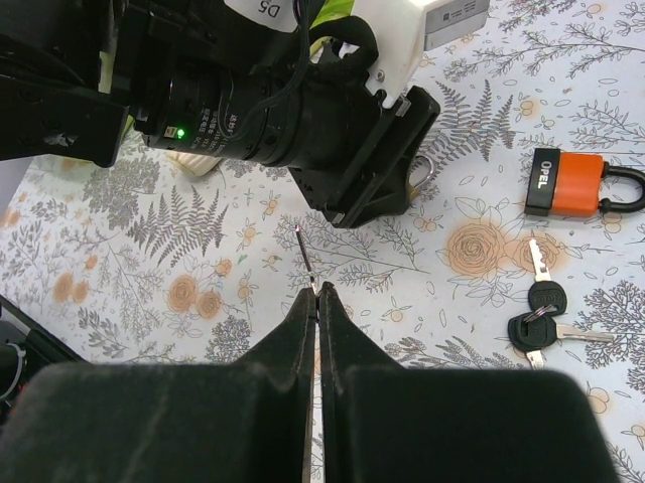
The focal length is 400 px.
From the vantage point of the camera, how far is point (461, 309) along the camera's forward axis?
0.28m

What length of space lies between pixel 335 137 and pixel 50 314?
480 millimetres

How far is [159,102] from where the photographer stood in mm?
168

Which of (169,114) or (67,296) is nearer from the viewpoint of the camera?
(169,114)

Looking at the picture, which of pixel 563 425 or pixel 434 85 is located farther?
pixel 434 85

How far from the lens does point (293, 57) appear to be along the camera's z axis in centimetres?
17.6

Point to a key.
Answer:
(304, 252)

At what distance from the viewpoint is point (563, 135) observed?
291mm

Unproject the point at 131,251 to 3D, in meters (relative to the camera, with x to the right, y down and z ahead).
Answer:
(-0.229, 0.006, 0.472)

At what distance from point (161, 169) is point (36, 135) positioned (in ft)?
1.19

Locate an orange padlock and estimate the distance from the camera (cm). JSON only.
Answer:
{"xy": [569, 184], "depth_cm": 25.7}

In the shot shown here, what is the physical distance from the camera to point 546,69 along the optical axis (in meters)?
0.31

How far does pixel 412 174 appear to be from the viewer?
1.103 feet

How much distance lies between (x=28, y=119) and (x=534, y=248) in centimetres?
29.1

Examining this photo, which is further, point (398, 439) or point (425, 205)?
point (425, 205)

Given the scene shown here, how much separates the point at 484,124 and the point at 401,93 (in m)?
0.15

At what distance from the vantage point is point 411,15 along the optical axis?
0.598 feet

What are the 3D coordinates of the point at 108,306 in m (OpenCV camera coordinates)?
(-0.250, 0.071, 0.459)

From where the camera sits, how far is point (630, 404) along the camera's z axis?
227 millimetres
